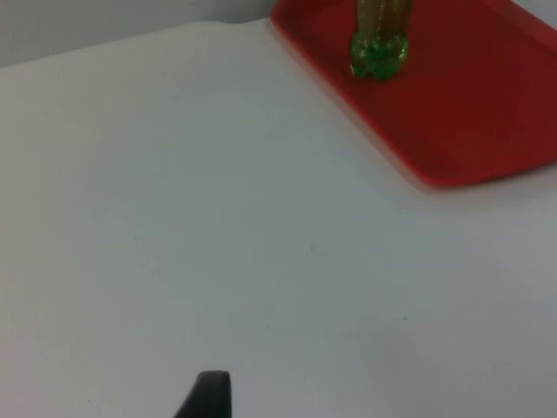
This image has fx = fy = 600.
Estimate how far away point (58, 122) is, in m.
0.63
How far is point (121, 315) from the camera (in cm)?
47.3
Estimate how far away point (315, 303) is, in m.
0.47
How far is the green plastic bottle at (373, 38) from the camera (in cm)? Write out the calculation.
True size: about 5.8 cm
Edge pixels: (352, 37), (408, 41)
Size in the image = sqrt((408 - 352)^2 + (41 - 37)^2) = 56 px
Depth = focal length * true size / size in the image = 600 * 5.8 / 56 = 62.1 cm
